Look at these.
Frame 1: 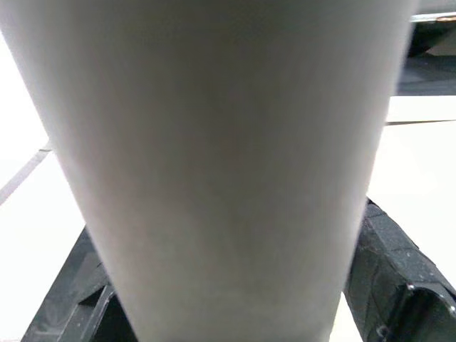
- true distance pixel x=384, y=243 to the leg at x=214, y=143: 4.8 centimetres
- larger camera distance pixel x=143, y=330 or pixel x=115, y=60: pixel x=143, y=330
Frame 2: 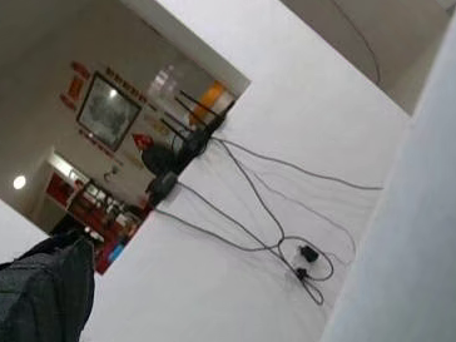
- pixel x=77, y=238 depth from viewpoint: 9.9 centimetres
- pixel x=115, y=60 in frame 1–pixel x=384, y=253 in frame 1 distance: 6.3 centimetres
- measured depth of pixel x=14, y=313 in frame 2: 7.4 centimetres
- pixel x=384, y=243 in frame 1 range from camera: 6.4 centimetres
